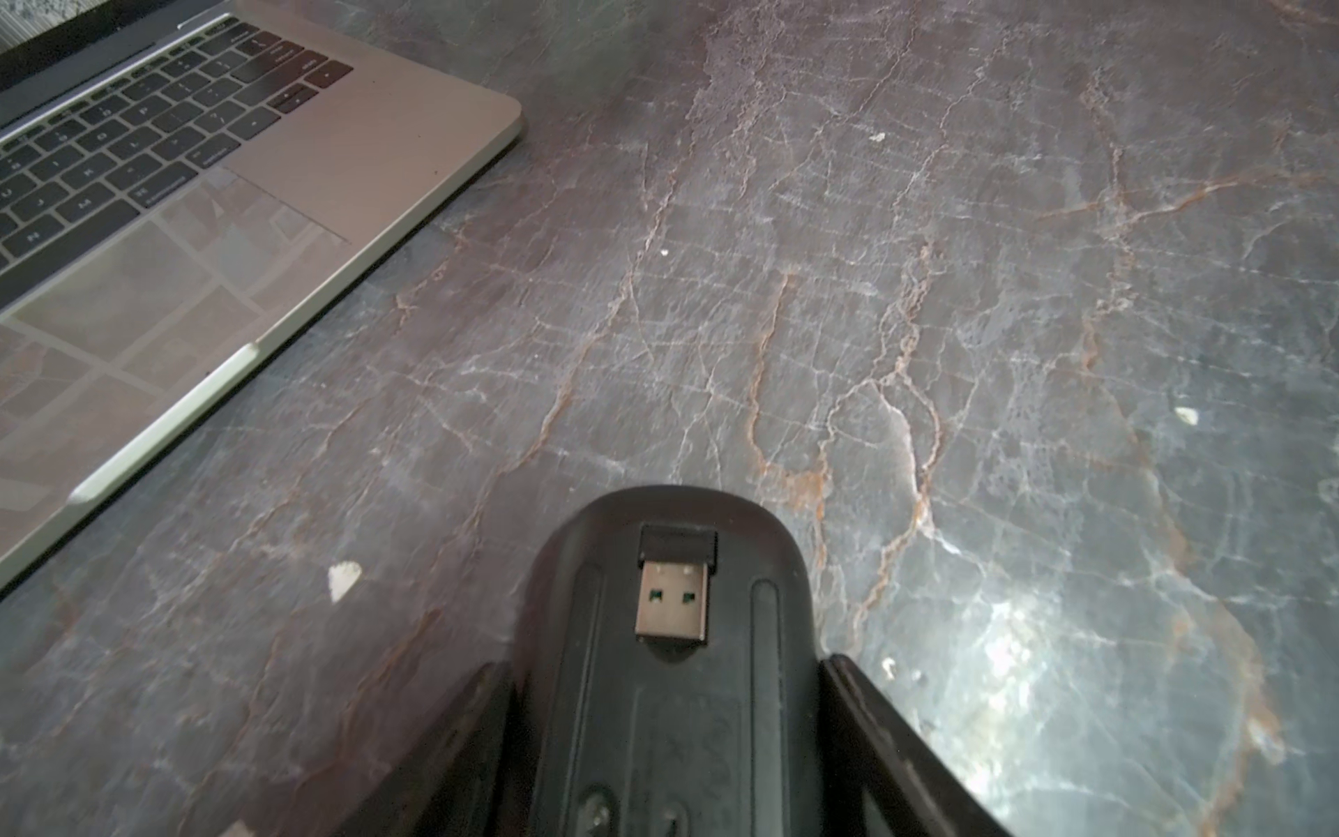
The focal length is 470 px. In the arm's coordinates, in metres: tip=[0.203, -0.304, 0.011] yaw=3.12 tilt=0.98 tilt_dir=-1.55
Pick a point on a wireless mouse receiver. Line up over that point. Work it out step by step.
Wireless mouse receiver: pixel (671, 594)
Spot straight below the gripper: (665, 680)
Error right in the image ≈ 0.002 m
Error up in the image ≈ 0.012 m
Image right, in the arm's axes = (cos(yaw), sin(yaw)) = (cos(3.12), sin(3.12)) = (-1.000, 0.022)
Image up, in the arm's axes = (-sin(yaw), cos(yaw)) = (-0.022, -1.000)
Move = error right × image right + error up × image up = 0.002 × (-1.000, 0.022) + 0.012 × (-0.022, -1.000) = (-0.002, -0.012) m
New position = tip + move = (0.203, -0.304) + (-0.002, -0.012) = (0.201, -0.316) m
Distance to move = √((-0.002)² + (-0.012)²) = 0.012 m
Already lined up (within 0.02 m)? 0.012 < 0.02, so yes
